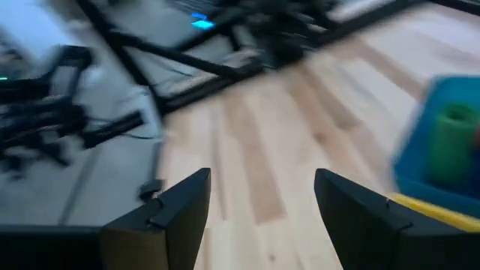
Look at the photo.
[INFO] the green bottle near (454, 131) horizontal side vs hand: Right.
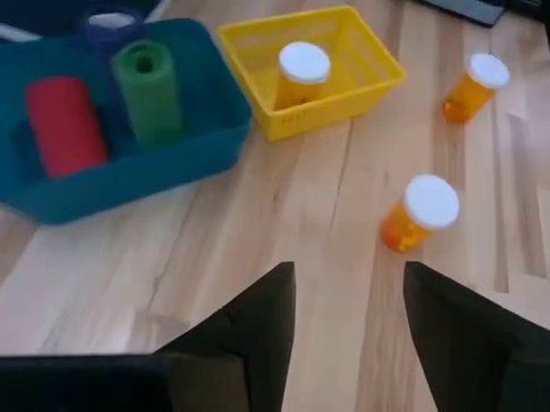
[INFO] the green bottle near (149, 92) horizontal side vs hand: Left.
